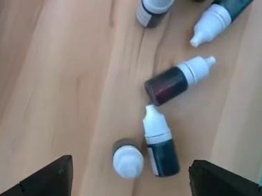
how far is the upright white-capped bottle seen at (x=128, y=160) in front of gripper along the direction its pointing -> Roughly 1 in.
